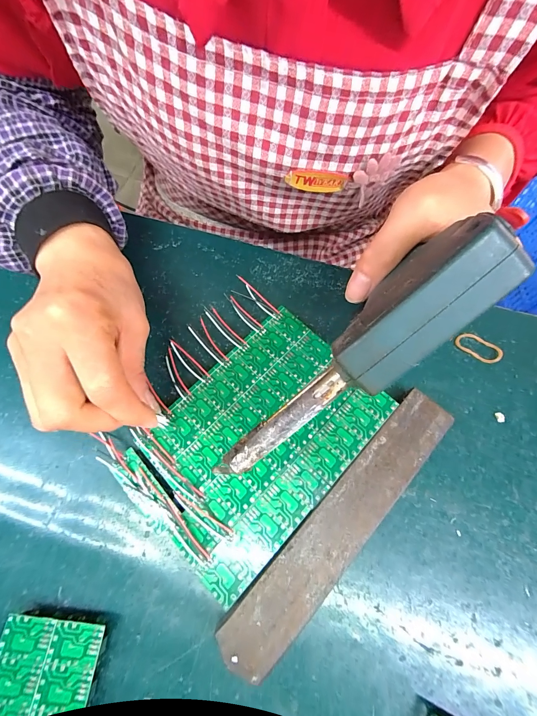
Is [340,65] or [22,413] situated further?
[22,413]

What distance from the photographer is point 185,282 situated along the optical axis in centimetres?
27.4

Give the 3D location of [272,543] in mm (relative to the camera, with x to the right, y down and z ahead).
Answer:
(2, 115, 188)

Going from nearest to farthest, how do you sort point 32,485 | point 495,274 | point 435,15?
point 495,274 → point 435,15 → point 32,485

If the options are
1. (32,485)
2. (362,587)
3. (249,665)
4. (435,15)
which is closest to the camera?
(435,15)

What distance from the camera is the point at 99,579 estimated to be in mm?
194

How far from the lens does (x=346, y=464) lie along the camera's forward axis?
0.668ft

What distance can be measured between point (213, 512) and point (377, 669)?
12.8cm

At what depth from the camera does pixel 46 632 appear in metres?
0.173

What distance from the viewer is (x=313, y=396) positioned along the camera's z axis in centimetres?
14.9

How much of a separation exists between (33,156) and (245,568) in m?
0.302

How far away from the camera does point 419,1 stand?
5.30 inches

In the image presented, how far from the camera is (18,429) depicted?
22.7cm

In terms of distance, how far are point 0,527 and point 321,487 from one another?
21.7 centimetres

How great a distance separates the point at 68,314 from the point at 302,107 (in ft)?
0.553

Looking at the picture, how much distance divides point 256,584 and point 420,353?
161 millimetres

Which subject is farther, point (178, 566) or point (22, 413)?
point (22, 413)

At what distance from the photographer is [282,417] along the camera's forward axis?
0.156 meters

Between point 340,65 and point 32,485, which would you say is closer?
point 340,65

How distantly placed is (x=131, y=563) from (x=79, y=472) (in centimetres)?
7.2

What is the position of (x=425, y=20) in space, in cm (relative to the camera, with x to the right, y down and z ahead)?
(7.3, -15.6, 14.1)

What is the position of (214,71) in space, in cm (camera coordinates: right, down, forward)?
(-2.9, -15.2, 16.1)

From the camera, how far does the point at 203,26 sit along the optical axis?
143 millimetres
